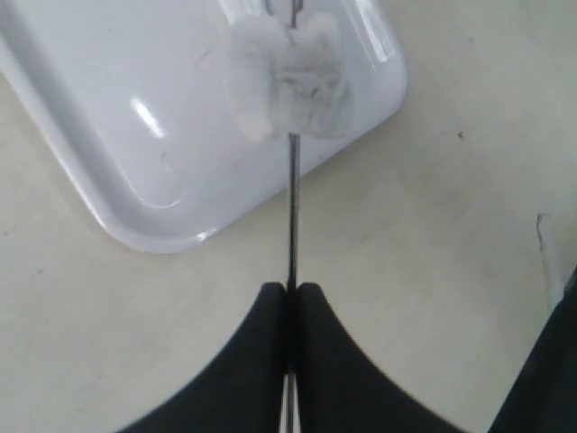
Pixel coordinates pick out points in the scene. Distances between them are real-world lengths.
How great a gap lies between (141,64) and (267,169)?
0.074 metres

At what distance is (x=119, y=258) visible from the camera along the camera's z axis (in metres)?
0.185

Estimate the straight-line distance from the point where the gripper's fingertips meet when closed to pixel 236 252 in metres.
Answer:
0.096

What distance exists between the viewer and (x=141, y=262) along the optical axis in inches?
7.45

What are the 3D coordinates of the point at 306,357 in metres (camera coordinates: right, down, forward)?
(0.004, 0.029, 0.081)

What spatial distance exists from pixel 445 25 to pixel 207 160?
20.9 cm

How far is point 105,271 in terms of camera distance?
181 millimetres

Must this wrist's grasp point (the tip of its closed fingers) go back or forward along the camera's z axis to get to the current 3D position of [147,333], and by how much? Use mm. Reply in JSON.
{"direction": "forward", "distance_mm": 67}

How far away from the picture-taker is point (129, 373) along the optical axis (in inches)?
7.15

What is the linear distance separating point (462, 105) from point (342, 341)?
270mm

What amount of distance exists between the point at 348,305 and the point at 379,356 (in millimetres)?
36

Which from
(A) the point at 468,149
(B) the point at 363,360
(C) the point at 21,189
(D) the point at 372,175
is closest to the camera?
(B) the point at 363,360

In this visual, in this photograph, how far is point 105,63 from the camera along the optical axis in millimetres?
190

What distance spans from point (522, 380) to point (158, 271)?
0.901 ft

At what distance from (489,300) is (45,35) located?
0.297 m

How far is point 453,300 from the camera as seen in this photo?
0.936 ft

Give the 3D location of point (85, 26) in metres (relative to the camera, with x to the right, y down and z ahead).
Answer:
(-0.084, -0.071, 0.188)

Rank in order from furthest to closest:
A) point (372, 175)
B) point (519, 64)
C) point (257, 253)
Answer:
1. point (519, 64)
2. point (372, 175)
3. point (257, 253)

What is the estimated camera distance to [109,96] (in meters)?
0.189

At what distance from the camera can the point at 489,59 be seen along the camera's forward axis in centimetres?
33.6

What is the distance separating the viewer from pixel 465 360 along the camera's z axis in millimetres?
284

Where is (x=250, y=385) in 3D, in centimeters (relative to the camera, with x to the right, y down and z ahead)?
(-0.6, 3.0, 7.0)

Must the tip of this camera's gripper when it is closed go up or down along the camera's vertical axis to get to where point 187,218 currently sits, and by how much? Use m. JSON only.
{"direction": "up", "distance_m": 0.022}

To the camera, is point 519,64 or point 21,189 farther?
point 519,64

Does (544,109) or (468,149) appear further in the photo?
(544,109)

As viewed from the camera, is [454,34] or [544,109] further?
[544,109]

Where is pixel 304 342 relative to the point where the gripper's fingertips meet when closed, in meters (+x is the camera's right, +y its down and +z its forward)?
(0.002, -0.003, -0.033)
